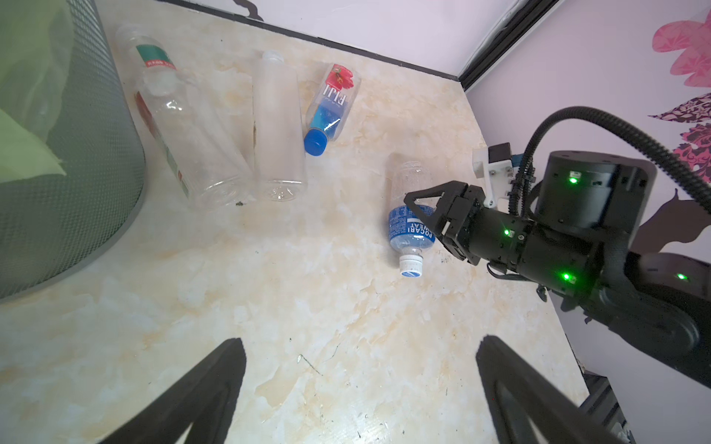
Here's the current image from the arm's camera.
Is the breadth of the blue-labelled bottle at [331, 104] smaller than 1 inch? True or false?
False.
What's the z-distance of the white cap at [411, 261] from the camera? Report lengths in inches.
14 inches.
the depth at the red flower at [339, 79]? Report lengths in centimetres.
37 centimetres.
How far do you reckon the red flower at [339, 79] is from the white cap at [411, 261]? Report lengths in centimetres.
27 centimetres.
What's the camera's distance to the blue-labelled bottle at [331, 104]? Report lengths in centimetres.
35 centimetres.
